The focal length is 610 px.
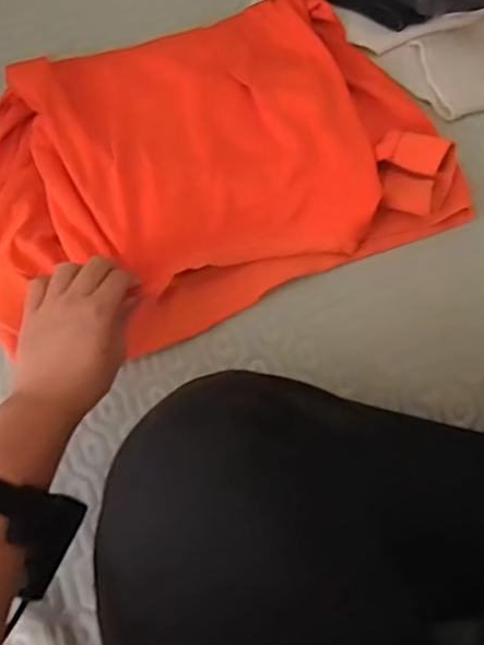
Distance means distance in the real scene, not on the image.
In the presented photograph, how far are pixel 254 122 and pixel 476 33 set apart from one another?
0.33 m

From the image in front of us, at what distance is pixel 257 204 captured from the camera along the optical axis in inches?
22.76

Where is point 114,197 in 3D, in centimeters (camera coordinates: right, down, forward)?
(-11.9, -12.4, 57.7)

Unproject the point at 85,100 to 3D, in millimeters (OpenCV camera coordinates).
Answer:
(-155, -228, 598)

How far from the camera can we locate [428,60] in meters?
0.62

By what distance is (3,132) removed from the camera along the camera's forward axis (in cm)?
62.5

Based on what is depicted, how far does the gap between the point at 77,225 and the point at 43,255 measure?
40 mm

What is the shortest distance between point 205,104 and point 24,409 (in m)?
0.34

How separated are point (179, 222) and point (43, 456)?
9.20 inches

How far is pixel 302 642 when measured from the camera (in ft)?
1.33

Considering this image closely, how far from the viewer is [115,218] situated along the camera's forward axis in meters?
0.57

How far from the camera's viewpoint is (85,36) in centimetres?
69.5

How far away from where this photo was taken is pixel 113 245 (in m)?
0.57

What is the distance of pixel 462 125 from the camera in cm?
61.3

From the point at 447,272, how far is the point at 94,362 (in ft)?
1.07

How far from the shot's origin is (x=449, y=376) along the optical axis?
0.56 m

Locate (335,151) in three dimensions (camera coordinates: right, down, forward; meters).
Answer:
(0.094, -0.172, 0.572)

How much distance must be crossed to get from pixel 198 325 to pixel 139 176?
0.16m
